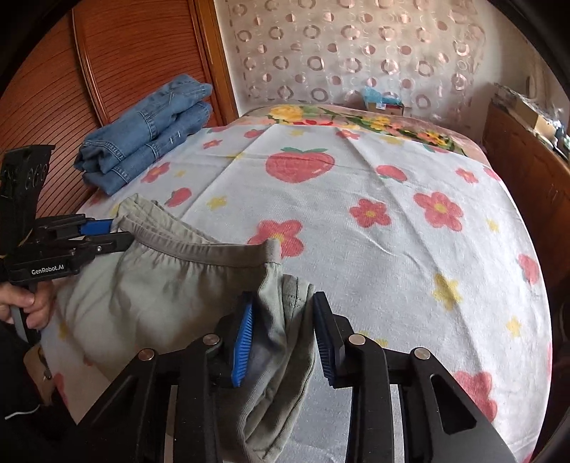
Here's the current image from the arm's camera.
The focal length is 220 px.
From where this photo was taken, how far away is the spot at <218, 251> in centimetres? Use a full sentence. The camera is separated from the spot at <218, 251> by 14.4 centimetres.
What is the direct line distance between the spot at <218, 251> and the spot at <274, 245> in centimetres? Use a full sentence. The distance separating the spot at <218, 251> and the spot at <274, 245> is roughly 3.8 centimetres.
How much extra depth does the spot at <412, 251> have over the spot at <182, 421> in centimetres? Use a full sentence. From the camera, the spot at <412, 251> is more distant than the spot at <182, 421> by 10.6 centimetres.
